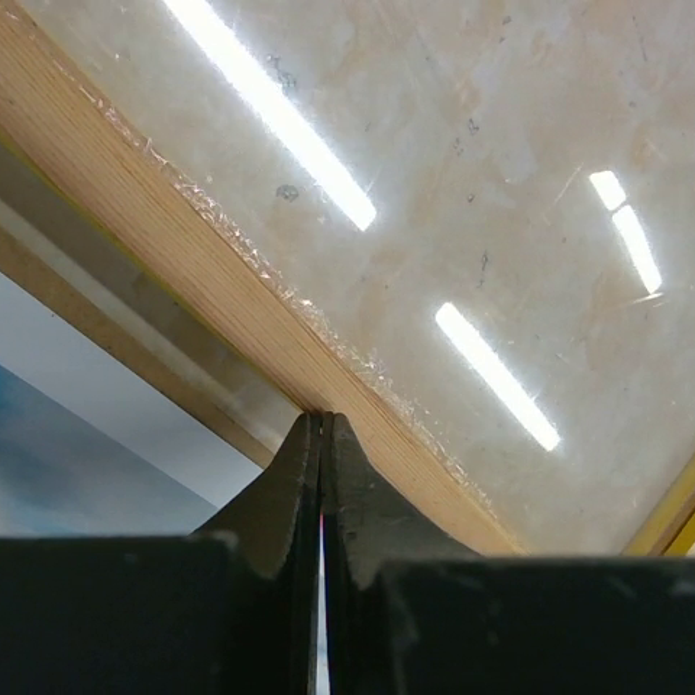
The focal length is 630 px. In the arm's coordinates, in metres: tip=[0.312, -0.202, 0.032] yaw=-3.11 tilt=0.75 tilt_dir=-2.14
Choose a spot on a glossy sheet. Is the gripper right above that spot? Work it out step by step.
Glossy sheet: pixel (548, 191)
Where the gripper would land: (290, 404)
Gap right in the picture ≈ 0.088 m
Gap up in the picture ≈ 0.053 m
Picture right, in the arm's axes = (cos(yaw), sin(yaw)) = (cos(-3.11), sin(-3.11)) = (-1.000, -0.032)
Picture up, in the arm's axes = (-sin(yaw), cos(yaw)) = (0.032, -1.000)
Move = gap right · picture right + gap up · picture up = 0.088 · (-1.000, -0.032) + 0.053 · (0.032, -1.000) = (-0.086, -0.056) m
Target = tip + move = (0.312, -0.202) + (-0.086, -0.056) = (0.226, -0.258) m
Length of the move = √((-0.086)² + (-0.056)²) = 0.103 m
Lined up (within 0.02 m)? 0.103 ≥ 0.02, so no
